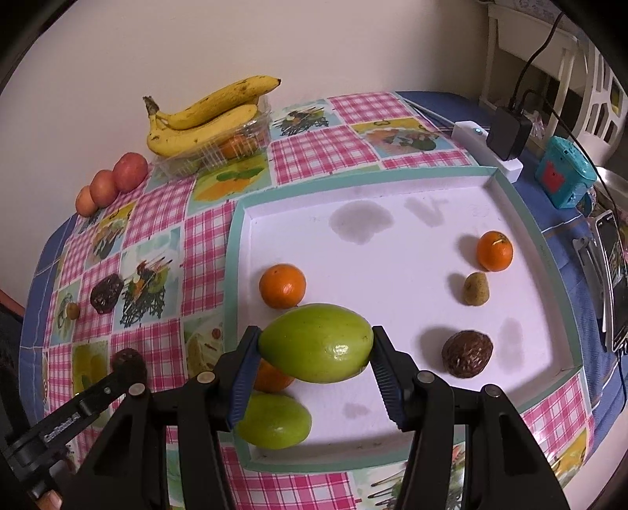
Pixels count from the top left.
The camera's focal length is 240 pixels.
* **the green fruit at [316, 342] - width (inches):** 1.9
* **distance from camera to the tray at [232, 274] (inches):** 7.5
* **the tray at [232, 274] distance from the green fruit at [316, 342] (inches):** 4.8
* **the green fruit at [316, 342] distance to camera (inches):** 3.7
